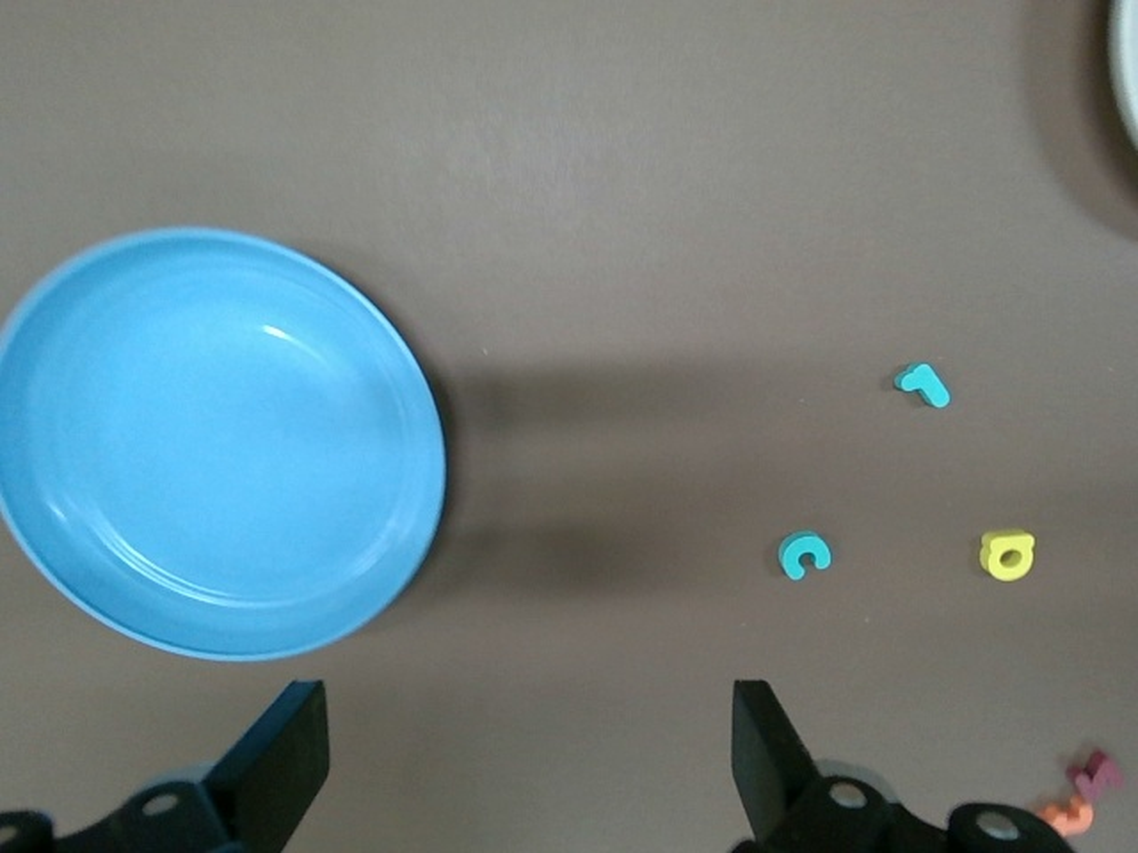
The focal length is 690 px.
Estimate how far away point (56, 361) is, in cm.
30.1
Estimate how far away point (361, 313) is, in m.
0.30
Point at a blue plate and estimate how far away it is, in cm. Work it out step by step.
Position in the image: (223, 461)
Opposite edges: (222, 231), (222, 658)
Apparent span = 658 - 231 = 427 px
Physical span ≈ 19.6 cm
Depth = focal length × physical span / apparent span = 690 × 19.6 / 427 = 31.7 cm
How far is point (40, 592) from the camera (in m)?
0.34
